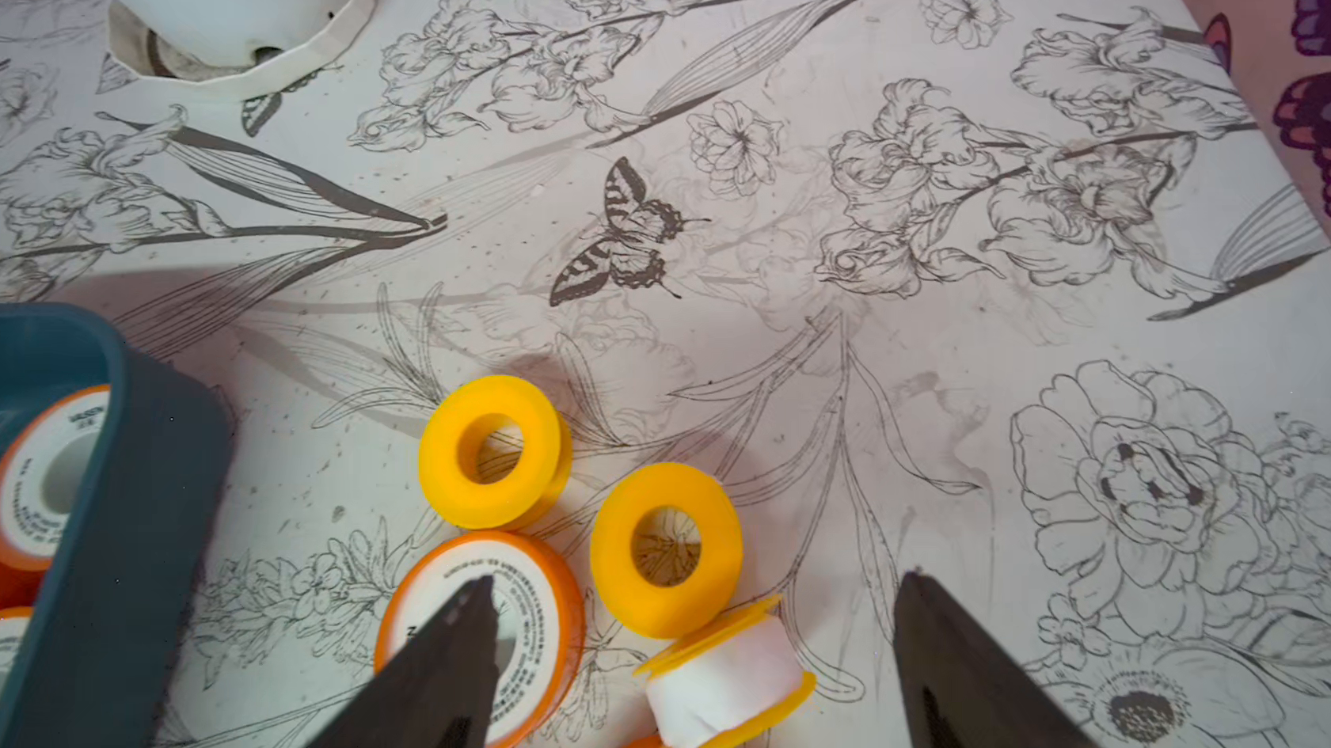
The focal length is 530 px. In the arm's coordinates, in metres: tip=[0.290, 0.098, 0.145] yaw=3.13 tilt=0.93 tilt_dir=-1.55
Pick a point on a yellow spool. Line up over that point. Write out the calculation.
Yellow spool: at (658, 610)
Spot straight below the gripper: (712, 602)
Offset right in the image ≈ -0.020 m
Offset up in the image ≈ -0.002 m
Image right, in the arm's axes = (cos(yaw), sin(yaw)) = (cos(3.13), sin(3.13)) = (-1.000, 0.012)
Image up, in the arm's axes = (-sin(yaw), cos(yaw)) = (-0.012, -1.000)
Move = offset right × image right + offset up × image up = -0.020 × (-1.000, 0.012) + (-0.002) × (-0.012, -1.000) = (0.020, 0.002) m
New position = tip + move = (0.290, 0.098) + (0.020, 0.002) = (0.310, 0.100) m
Distance to move = √(0.020² + 0.002²) = 0.02010 m
Lined up to begin with (within 0.02 m)? 0.02010 ≥ 0.02, so no
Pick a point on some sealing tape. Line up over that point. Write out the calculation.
Sealing tape: at (489, 403)
Spot straight below the gripper: (712, 602)
Offset right in the image ≈ -0.095 m
Offset up in the image ≈ 0.070 m
Image right, in the arm's axes = (cos(yaw), sin(yaw)) = (cos(3.13), sin(3.13)) = (-1.000, 0.012)
Image up, in the arm's axes = (-sin(yaw), cos(yaw)) = (-0.012, -1.000)
Move = offset right × image right + offset up × image up = -0.095 × (-1.000, 0.012) + 0.070 × (-0.012, -1.000) = (0.094, -0.071) m
New position = tip + move = (0.290, 0.098) + (0.094, -0.071) = (0.384, 0.027) m
Distance to move = √(0.094² + (-0.071)²) = 0.118 m
Lined up to begin with (within 0.02 m)? 0.118 ≥ 0.02, so no
